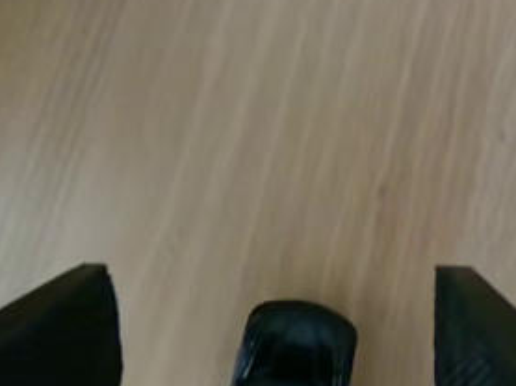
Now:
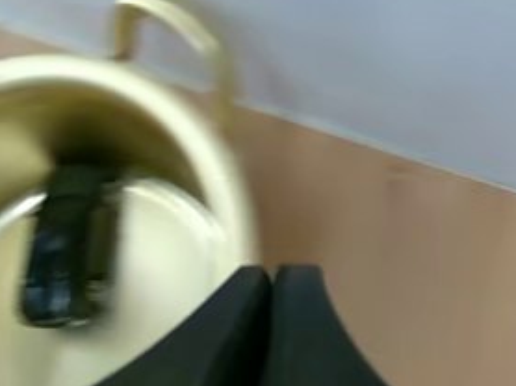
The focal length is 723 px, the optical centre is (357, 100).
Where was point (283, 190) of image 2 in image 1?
out of view
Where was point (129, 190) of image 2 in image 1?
out of view
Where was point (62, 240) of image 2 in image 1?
out of view
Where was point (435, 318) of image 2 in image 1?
out of view
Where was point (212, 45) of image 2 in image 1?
out of view
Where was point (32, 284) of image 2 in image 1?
out of view
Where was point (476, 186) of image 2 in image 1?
out of view
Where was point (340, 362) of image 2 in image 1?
on the gripper
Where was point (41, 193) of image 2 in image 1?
out of view
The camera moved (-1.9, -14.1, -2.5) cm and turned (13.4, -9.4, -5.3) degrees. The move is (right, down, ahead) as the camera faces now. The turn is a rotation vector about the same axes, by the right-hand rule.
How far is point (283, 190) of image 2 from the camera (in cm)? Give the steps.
In image 1: out of view, so can't triangulate
Estimated depth ≈ 30.1 cm
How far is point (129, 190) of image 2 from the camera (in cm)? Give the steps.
In image 1: out of view, so can't triangulate
Estimated depth ≈ 30.1 cm
